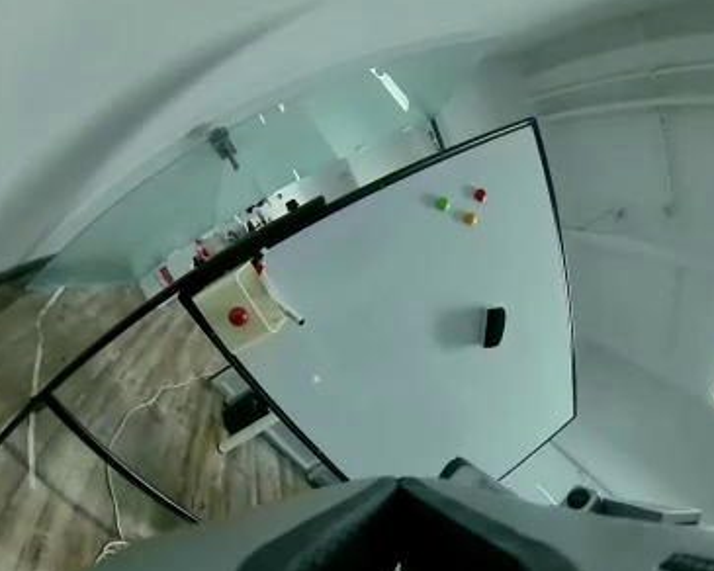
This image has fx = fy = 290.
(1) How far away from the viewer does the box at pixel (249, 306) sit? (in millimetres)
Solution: 461 mm.
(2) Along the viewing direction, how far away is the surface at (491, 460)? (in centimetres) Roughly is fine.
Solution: 88 cm.
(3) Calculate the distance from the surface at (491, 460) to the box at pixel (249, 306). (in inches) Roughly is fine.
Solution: 39 in.
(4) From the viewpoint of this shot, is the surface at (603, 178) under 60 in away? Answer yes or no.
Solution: No.
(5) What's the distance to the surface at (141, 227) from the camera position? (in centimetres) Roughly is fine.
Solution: 126 cm.
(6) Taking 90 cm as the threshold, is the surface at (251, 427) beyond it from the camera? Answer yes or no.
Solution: Yes.
